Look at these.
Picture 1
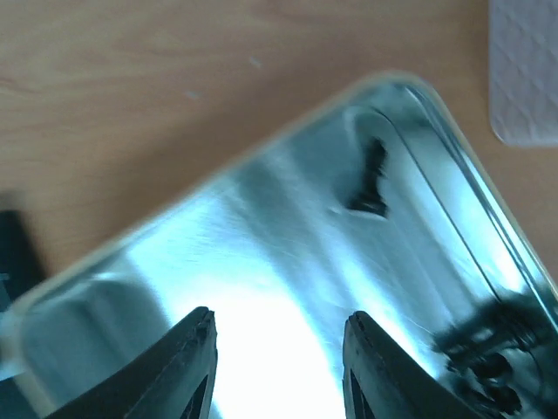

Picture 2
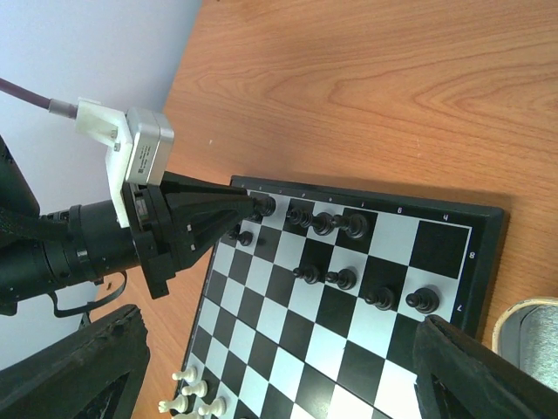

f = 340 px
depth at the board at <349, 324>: 0.25 m
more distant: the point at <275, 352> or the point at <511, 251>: the point at <275, 352>
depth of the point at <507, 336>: 0.17 m
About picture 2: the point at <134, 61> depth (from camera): 0.65 m
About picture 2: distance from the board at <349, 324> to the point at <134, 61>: 0.63 m
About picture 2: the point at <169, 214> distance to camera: 0.24 m
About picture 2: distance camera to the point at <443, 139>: 0.24 m
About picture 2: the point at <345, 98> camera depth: 0.32 m
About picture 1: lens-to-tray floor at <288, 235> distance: 0.18 m
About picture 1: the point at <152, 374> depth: 0.06 m
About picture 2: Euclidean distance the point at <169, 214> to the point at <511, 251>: 0.22 m
